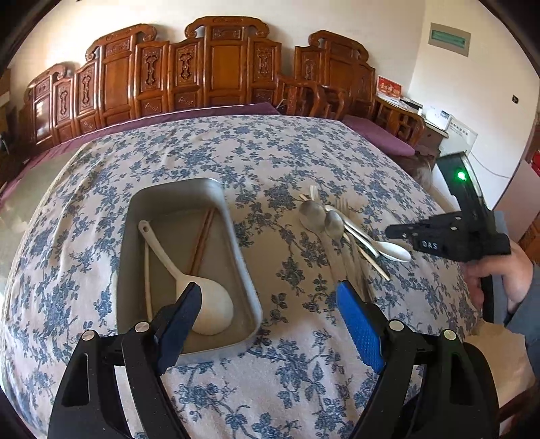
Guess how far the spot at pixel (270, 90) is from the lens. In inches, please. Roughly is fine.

44

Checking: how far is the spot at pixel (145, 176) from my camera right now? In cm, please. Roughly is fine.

34

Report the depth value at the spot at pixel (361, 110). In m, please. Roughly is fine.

1.33

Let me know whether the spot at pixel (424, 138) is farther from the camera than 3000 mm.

No.

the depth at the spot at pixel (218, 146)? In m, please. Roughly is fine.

0.45

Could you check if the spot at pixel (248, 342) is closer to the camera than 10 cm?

No.

